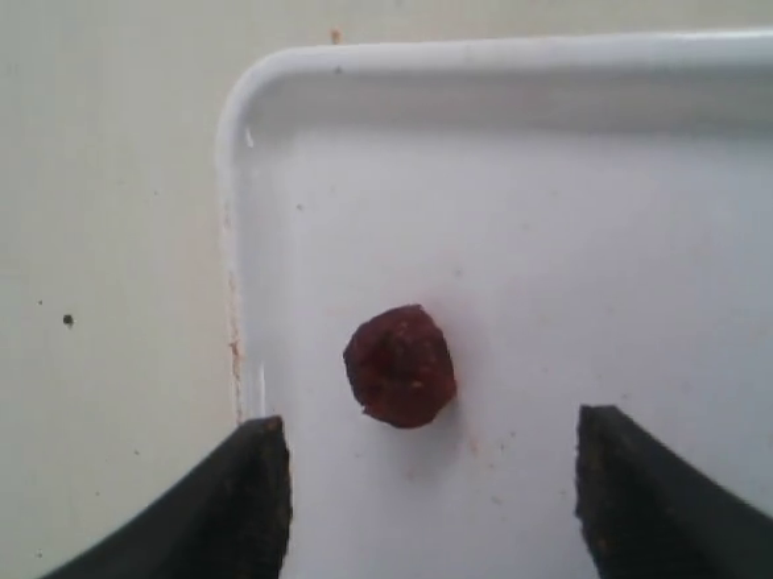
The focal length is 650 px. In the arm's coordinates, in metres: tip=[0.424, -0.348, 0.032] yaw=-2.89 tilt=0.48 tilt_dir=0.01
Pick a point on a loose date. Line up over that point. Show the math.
Loose date: pixel (400, 365)
Spot straight below the gripper: (514, 371)
Gap right in the picture: about -0.023 m
Gap up in the picture: about 0.004 m
Picture right, in the arm's axes = (cos(yaw), sin(yaw)) = (cos(-2.89), sin(-2.89)) = (-0.969, -0.249)
Picture up, in the arm's axes = (-sin(yaw), cos(yaw)) = (0.249, -0.969)
Move = gap right * picture right + gap up * picture up = -0.023 * (-0.969, -0.249) + 0.004 * (0.249, -0.969) = (0.023, 0.002) m
Target = tip + move = (0.424, -0.348) + (0.023, 0.002) = (0.447, -0.346) m
Distance to move = sqrt(0.023^2 + 0.002^2) = 0.023 m
Lined up to begin with (within 0.02 m)? 0.023 >= 0.02, so no
